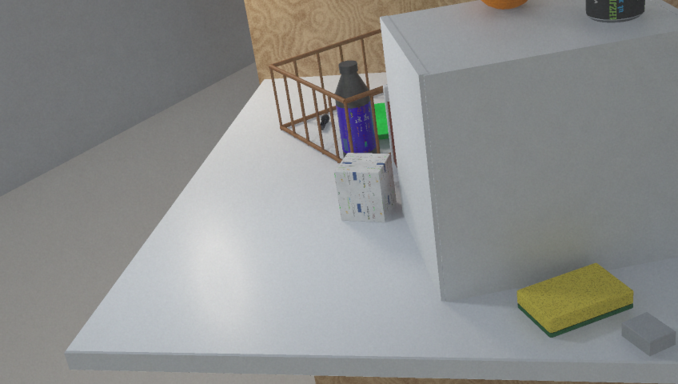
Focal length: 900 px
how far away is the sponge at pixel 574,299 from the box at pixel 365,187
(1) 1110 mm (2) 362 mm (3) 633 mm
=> 2
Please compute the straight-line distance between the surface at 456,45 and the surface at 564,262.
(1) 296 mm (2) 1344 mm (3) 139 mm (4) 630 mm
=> 1
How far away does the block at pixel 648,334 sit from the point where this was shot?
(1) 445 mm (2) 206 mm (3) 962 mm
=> 3
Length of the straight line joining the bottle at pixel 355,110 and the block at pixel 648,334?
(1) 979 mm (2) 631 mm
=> 2
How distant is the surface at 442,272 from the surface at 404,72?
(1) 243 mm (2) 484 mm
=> 1
